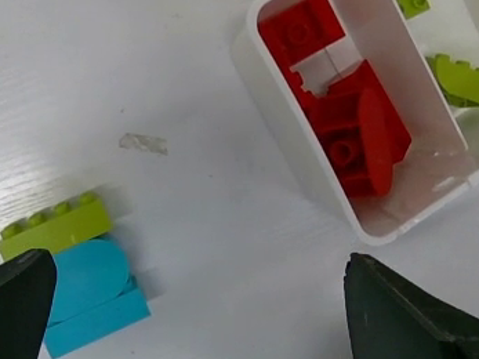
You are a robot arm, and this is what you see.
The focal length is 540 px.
Query: Does the left half of the photo contain more or less of the lime brick located at (x=54, y=224) than the right half?
Result: more
Query: Is the gripper's horizontal pixel coordinate larger or smaller than the lime brick located at (x=54, y=224)'s, when x is measured from the left edge of the camera image?
Result: larger
Query: One statement says the cyan brick located at (x=91, y=296) is right of the image centre; another says it is left. Which should be accepted, the second or the first?
Result: the second
